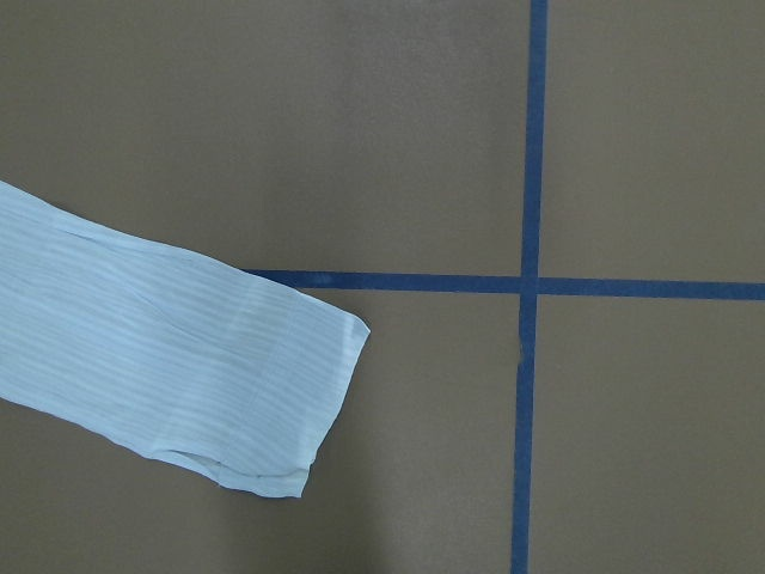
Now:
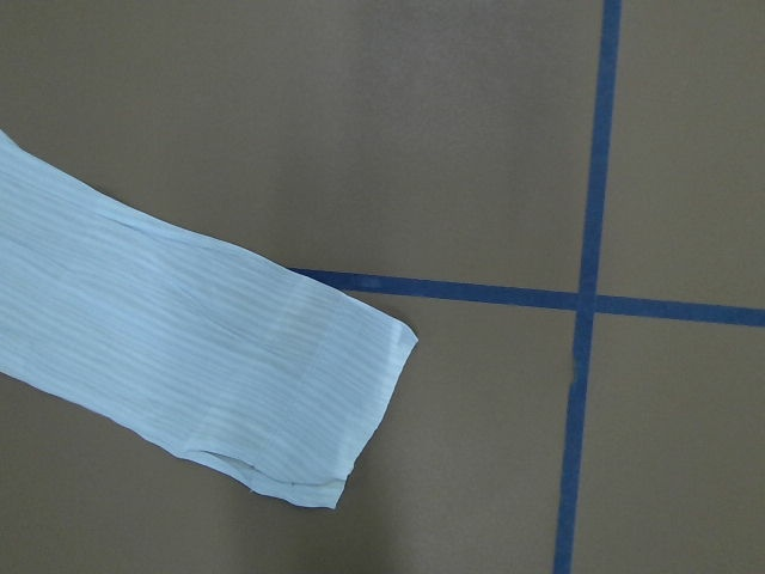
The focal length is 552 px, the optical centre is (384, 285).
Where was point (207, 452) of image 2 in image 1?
[174, 451]
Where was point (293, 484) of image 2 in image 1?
[259, 477]
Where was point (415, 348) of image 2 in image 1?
[368, 339]
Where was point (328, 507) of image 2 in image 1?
[294, 496]
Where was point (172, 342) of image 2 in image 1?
[135, 347]
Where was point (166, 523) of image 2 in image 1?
[140, 521]
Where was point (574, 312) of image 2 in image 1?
[518, 295]
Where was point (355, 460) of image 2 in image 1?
[317, 450]
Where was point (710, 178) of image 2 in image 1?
[640, 160]
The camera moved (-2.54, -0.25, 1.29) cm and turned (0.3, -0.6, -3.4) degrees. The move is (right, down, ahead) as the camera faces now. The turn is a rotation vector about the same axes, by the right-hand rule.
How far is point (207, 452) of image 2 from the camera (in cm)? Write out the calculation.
In image 1: (174, 451)
Lens distortion: small
Corrected for the turn = (174, 451) rotated by (-0.3, 0.6, 3.4) degrees = (171, 441)
Parallax in x = 171 − 207 = -36 px
Pixels from centre = 171 − 384 = -213 px
Depth = (focal length × move right − pixels from centre × move ahead) ÷ parallax = (552 × (-2.54) − (-213) × 1.29) ÷ (-36) = (-1402.08 − (-274.77)) ÷ (-36) = -1127.31 ÷ (-36) = 31.3 cm
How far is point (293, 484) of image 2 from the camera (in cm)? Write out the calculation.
In image 1: (259, 477)
Lens distortion: small
Corrected for the turn = (259, 477) rotated by (-0.3, 0.6, 3.4) degrees = (254, 472)
Parallax in x = 254 − 293 = -39 px
Pixels from centre = 254 − 384 = -130 px
Depth = (focal length × move right − pixels from centre × move ahead) ÷ parallax = (552 × (-2.54) − (-130) × 1.29) ÷ (-39) = (-1402.08 − (-167.7)) ÷ (-39) = -1234.38 ÷ (-39) = 31.7 cm
